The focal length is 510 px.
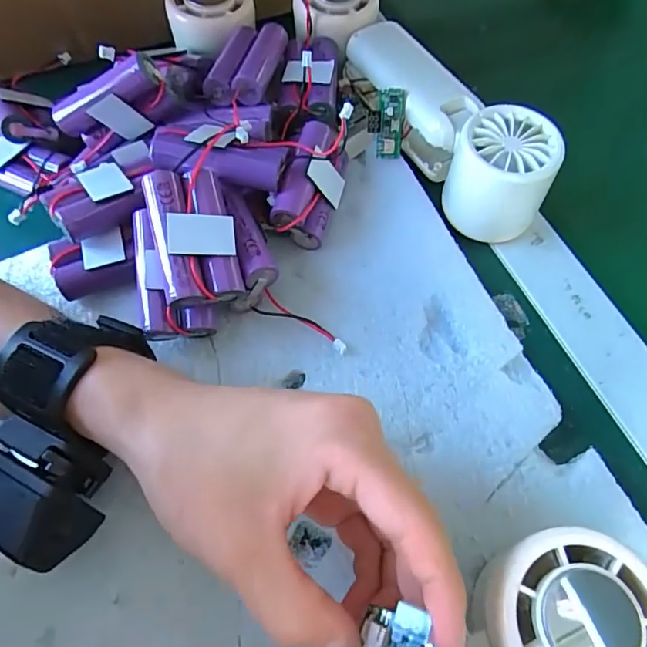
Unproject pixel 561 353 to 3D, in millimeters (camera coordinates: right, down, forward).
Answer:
(127, 16, 263)

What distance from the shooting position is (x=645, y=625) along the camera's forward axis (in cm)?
14.9

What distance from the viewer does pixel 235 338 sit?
10.67 inches

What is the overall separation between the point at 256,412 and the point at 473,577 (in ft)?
0.397

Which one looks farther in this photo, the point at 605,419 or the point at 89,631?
the point at 605,419

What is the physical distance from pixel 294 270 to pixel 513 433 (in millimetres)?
144

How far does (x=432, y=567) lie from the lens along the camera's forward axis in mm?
148

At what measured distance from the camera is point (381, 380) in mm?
256

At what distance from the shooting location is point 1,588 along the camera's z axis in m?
0.217

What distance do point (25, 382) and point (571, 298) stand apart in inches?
10.53

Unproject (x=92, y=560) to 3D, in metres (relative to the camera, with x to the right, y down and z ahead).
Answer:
(-0.098, 0.101, 0.221)

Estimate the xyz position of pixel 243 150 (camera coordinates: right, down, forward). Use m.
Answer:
(-0.041, -0.090, 0.271)

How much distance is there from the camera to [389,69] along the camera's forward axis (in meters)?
0.344

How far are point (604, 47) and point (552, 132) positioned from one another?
1722mm

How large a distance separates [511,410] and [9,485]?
0.213 metres

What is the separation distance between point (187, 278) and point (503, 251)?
18.1 centimetres

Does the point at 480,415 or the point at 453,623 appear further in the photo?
the point at 480,415

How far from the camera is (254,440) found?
166 mm

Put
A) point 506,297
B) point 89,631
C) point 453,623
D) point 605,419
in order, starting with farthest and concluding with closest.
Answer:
point 506,297 → point 605,419 → point 89,631 → point 453,623

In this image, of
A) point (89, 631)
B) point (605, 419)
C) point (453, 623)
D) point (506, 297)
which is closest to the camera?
point (453, 623)

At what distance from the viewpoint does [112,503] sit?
23.1 centimetres

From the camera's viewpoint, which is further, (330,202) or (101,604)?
(330,202)

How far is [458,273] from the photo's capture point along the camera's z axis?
27.7 centimetres
